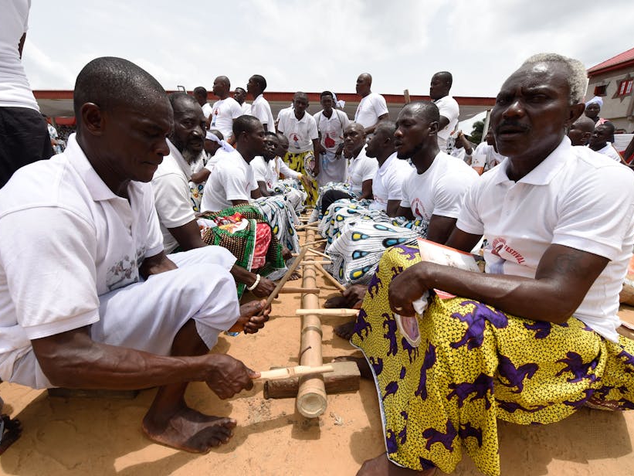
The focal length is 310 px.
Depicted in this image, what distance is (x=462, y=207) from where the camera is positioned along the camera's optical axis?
81.0 inches

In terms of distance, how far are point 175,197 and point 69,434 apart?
1480mm

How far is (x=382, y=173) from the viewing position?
13.2 feet

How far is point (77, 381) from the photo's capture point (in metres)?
1.14

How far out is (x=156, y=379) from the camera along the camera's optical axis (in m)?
1.24

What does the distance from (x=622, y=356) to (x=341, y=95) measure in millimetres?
12890

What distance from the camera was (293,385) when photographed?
6.00 feet

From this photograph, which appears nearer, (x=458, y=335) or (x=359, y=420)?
(x=458, y=335)

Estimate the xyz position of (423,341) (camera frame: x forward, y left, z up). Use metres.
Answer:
(1.38, -0.47, -0.46)

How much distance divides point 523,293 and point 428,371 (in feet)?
1.65

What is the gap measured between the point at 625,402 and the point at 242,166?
353 centimetres

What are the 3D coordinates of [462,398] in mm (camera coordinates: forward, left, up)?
(1259, -593, -650)

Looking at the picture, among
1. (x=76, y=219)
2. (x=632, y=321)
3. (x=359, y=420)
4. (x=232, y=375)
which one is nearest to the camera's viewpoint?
(x=76, y=219)

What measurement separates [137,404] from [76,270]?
1.15 m

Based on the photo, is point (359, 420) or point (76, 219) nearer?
point (76, 219)

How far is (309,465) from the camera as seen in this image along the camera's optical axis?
1.48 metres

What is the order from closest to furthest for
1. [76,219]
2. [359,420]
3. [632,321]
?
1. [76,219]
2. [359,420]
3. [632,321]

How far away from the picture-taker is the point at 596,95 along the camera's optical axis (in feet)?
51.4

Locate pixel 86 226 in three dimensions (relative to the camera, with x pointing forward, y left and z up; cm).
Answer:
(121, 88, 5)

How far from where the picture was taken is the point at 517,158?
5.23ft

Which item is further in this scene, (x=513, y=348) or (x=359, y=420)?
(x=359, y=420)

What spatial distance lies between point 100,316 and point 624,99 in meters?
20.8

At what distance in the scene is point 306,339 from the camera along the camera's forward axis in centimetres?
211
